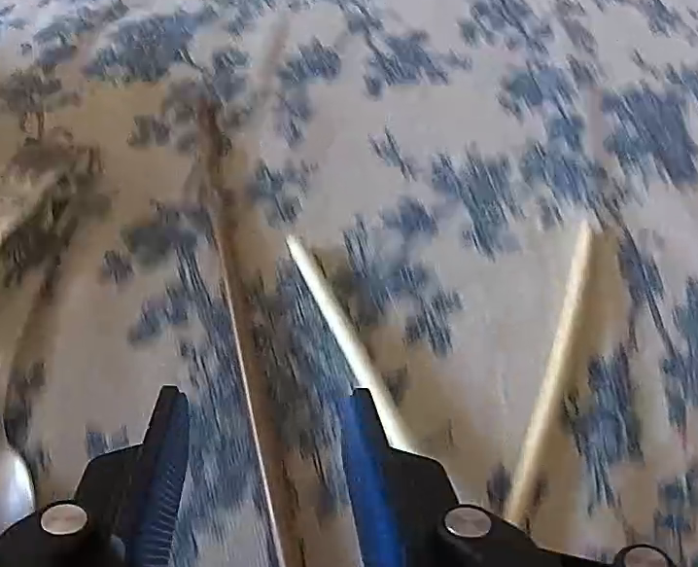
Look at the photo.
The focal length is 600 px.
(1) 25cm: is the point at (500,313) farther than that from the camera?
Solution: No
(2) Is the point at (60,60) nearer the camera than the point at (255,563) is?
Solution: No
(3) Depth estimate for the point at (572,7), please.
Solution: ~28.5cm
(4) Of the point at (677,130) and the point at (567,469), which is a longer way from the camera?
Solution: The point at (677,130)
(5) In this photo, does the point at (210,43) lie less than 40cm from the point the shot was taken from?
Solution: Yes
